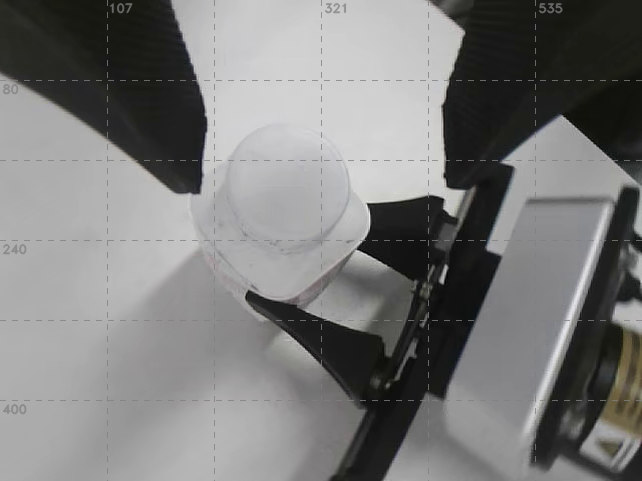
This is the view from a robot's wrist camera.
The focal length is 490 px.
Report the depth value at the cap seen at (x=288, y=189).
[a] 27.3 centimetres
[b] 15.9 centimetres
b

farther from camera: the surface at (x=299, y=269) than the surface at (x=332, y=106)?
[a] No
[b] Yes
a

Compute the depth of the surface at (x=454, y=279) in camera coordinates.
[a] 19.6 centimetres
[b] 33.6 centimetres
a

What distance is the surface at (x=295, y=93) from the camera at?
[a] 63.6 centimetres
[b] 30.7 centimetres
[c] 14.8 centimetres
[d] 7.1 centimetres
b

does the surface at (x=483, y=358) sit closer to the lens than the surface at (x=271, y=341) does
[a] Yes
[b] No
a

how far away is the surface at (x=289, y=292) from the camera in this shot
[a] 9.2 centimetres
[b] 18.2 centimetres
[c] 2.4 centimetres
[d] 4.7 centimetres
b

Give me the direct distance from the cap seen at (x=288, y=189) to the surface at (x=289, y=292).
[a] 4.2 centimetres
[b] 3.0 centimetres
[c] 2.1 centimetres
a

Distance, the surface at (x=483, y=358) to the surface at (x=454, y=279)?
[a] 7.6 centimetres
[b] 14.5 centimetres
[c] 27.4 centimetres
a

